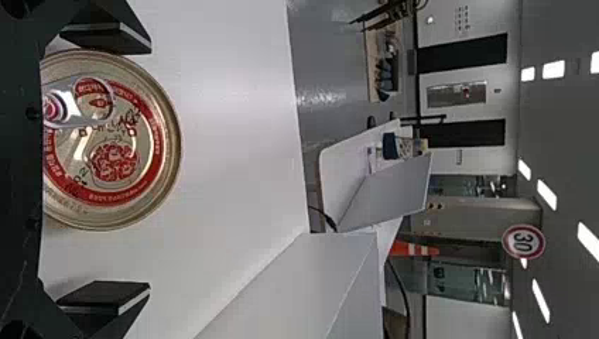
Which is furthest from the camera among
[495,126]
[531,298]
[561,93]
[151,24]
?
[495,126]

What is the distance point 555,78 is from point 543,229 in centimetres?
301.2

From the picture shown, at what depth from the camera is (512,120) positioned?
336.63 inches

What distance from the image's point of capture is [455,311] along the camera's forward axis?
32.894 feet

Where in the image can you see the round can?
(113, 144)

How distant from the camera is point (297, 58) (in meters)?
2.626

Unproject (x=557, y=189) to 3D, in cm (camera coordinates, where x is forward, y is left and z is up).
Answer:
(544.8, -463.4, -38.9)

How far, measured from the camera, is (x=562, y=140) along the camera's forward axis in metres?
5.194

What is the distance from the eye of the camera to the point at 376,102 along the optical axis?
464.0 centimetres

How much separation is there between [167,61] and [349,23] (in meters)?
3.808

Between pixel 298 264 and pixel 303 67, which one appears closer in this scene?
pixel 298 264

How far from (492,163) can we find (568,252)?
4440 mm

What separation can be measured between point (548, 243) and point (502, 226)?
977 millimetres

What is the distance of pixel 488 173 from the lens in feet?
29.588

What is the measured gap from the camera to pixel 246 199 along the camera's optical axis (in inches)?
11.24

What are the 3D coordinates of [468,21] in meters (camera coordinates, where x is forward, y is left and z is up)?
(8.592, -4.777, 4.164)

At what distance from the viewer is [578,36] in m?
4.615

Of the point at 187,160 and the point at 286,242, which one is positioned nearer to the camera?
the point at 187,160
